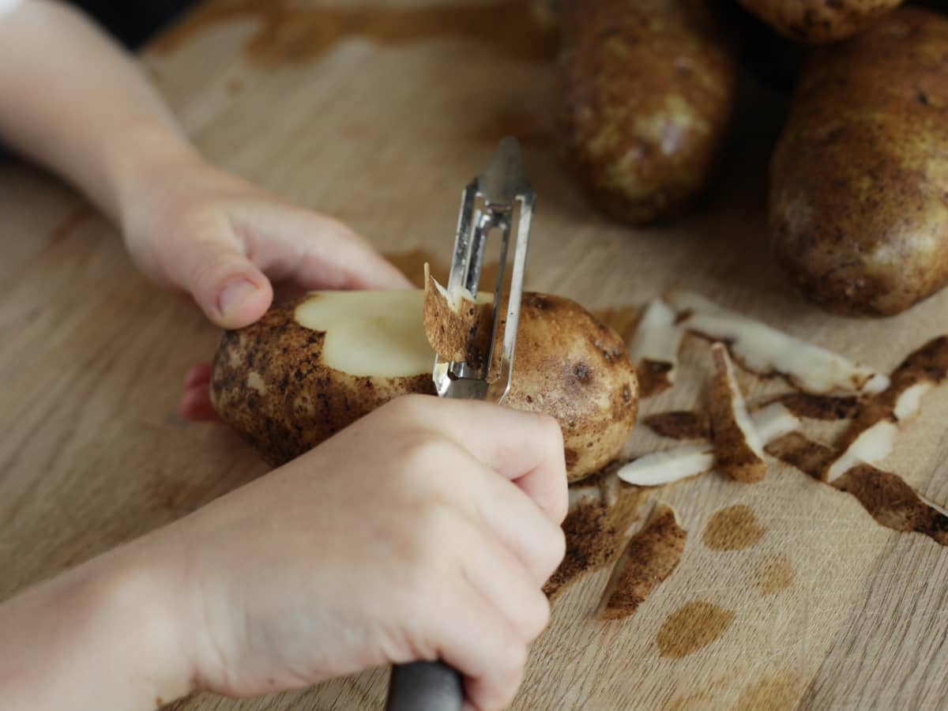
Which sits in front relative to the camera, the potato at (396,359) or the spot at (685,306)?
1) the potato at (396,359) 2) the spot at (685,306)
1)
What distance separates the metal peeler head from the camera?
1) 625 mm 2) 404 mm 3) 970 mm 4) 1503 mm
2)
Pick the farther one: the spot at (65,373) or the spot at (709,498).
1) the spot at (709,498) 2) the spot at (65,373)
2)
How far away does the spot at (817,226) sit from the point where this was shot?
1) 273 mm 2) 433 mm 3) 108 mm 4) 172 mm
2)
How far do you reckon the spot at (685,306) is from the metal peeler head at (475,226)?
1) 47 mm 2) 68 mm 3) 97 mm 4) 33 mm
3)
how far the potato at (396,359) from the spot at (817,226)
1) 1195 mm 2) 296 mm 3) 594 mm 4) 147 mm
4)
